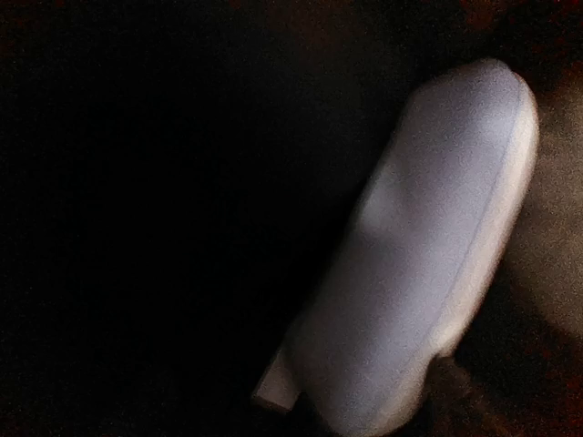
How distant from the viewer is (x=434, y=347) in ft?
0.293

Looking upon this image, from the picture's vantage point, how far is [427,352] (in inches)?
3.52
